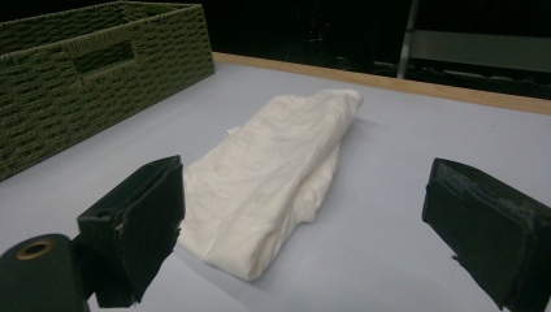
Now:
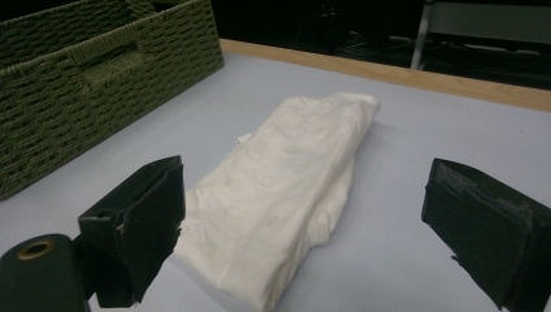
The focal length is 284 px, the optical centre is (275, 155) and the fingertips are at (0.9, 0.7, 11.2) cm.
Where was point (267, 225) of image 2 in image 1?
[253, 201]
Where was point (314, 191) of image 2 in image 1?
[300, 169]
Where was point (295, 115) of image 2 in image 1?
[283, 110]
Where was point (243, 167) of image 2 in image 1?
[232, 154]
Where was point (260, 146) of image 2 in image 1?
[249, 136]
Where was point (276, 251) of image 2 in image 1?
[262, 222]
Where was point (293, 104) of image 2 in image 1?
[280, 101]
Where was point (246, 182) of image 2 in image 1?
[234, 168]
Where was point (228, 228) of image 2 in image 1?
[215, 207]
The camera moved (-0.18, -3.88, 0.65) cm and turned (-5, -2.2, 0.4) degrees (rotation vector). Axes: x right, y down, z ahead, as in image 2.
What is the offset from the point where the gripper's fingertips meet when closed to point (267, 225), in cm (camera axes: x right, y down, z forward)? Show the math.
In image 1: (253, 201)
Lens distortion: small
Without the rotation = (253, 201) rotated by (5, 2.2, -0.4) degrees = (264, 176)
Parallax in y = 176 - 225 = -49 px
Pixels from centre = 176 - 155 = 21 px
Depth = (focal length * move down - pixels from centre * move ahead) / parallax = (284 * (-3.88) - 21 * 0.65) / (-49) = (-1101.92 - 13.65) / (-49) = -1115.57 / (-49) = 22.8 cm
Right of the camera = (x - centre x) * depth / focal length = (267 - 275) * 22.8 / 284 = -0.6 cm
Down from the camera = (y - centre y) * depth / focal length = (225 - 155) * 22.8 / 284 = 5.6 cm
Offset = (right, down, depth) - fingertips = (-0.6, 5.6, 22.8) - (0.9, 0.7, 11.2) = (-1.5, 4.9, 11.6) cm
Is that point where the fingertips would close? no
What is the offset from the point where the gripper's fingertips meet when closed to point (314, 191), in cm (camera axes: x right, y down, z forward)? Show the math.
In image 1: (300, 169)
Lens distortion: small
Without the rotation = (300, 169) rotated by (5, 2.2, -0.4) degrees = (311, 144)
Parallax in y = 144 - 191 = -47 px
Pixels from centre = 144 - 155 = -11 px
Depth = (focal length * move down - pixels from centre * move ahead) / parallax = (284 * (-3.88) - (-11) * 0.65) / (-47) = (-1101.92 - (-7.15)) / (-47) = -1094.77 / (-47) = 23.3 cm
Right of the camera = (x - centre x) * depth / focal length = (314 - 275) * 23.3 / 284 = 3.2 cm
Down from the camera = (y - centre y) * depth / focal length = (191 - 155) * 23.3 / 284 = 3.0 cm
Offset = (right, down, depth) - fingertips = (3.2, 3.0, 23.3) - (0.9, 0.7, 11.2) = (2.3, 2.3, 12.1) cm
Is that point where the fingertips would close? no
